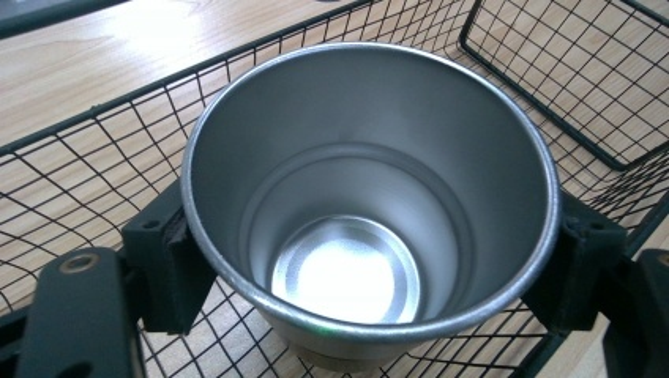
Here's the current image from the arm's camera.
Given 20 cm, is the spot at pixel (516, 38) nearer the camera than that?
no
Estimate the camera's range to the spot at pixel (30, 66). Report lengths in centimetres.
~23.2 cm
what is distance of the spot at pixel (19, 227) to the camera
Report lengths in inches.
~6.9 in
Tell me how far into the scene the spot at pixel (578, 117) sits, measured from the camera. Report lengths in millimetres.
~239 mm
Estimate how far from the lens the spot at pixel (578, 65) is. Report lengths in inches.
~10.5 in
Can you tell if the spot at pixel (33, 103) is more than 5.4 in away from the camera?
yes
